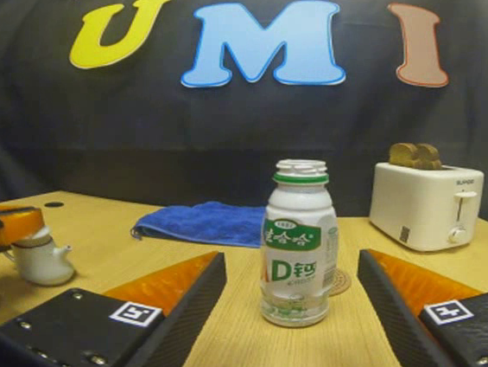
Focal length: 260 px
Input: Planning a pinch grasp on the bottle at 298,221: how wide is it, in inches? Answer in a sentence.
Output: The estimated width of the bottle at 298,221 is 2.3 inches.
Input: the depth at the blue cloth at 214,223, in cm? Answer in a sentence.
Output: The range from the camera to the blue cloth at 214,223 is 45.0 centimetres.
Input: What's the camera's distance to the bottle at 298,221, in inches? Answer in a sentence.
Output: Looking through the camera, the bottle at 298,221 is about 7.2 inches away.
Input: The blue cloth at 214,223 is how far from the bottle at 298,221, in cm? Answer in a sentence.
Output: The actual distance between the bottle at 298,221 and the blue cloth at 214,223 is close to 30.2 centimetres.
